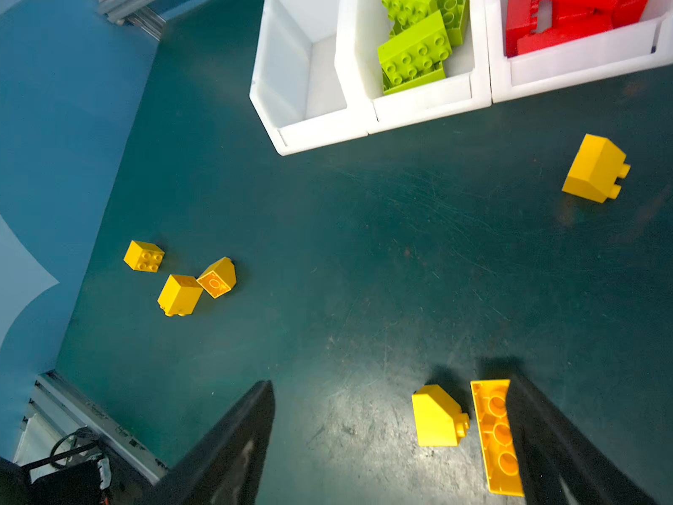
Operator: If the small yellow lego near (182,290) were knocked straight sideways toward the farther of the photo's left and right edges, which edge would it head for, left or right?
[A] right [B] left
Robot: A
Operator: Shifting my gaze from the small yellow lego near (182,290) to the green brick near (409,55) in this shot, do my eyes move right or left?
[A] left [B] right
Robot: B
